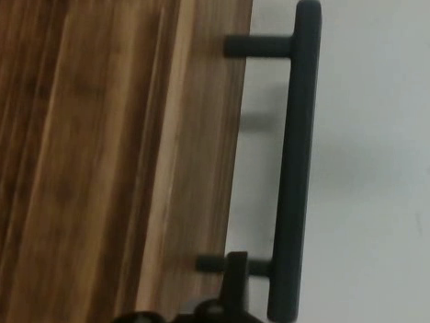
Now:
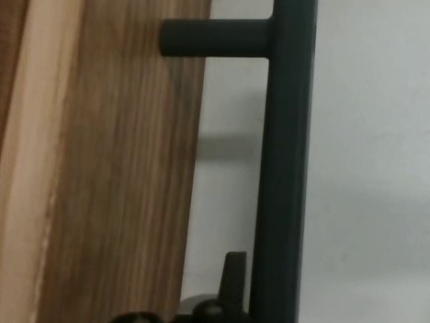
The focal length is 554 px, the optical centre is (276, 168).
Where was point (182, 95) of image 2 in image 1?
[233, 84]
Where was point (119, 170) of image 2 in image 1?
[203, 126]
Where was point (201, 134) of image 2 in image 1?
[243, 112]
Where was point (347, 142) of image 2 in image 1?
[342, 119]
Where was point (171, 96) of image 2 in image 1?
[227, 84]
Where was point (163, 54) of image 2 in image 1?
[224, 56]
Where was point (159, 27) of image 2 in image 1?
[224, 39]
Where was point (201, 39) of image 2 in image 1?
[251, 48]
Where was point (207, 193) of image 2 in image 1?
[245, 153]
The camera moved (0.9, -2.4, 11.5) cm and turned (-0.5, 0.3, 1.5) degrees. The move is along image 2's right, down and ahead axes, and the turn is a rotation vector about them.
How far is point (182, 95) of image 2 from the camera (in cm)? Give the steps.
Same point in image 1: (233, 84)
Lens distortion: small
With the camera's turn undone = (233, 84) rotated by (0.5, -0.3, -1.5) degrees = (228, 80)
Shift in x = 228 − 182 = 46 px
Pixels from centre = 228 − 276 = -48 px
Depth = (focal length × move right − pixels from centre × move ahead) / shift = (554 × 0.9 − (-48) × 11.5) / 46 = (498.6 − (-552)) / 46 = 1050.6 / 46 = 22.8 cm
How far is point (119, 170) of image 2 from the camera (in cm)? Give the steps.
Same point in image 1: (203, 126)
Lens distortion: small
With the camera's turn undone = (203, 126) rotated by (0.5, -0.3, -1.5) degrees = (199, 123)
Shift in x = 199 − 119 = 80 px
Pixels from centre = 199 − 276 = -77 px
Depth = (focal length × move right − pixels from centre × move ahead) / shift = (554 × 0.9 − (-77) × 11.5) / 80 = (498.6 − (-885.5)) / 80 = 1384.1 / 80 = 17.3 cm
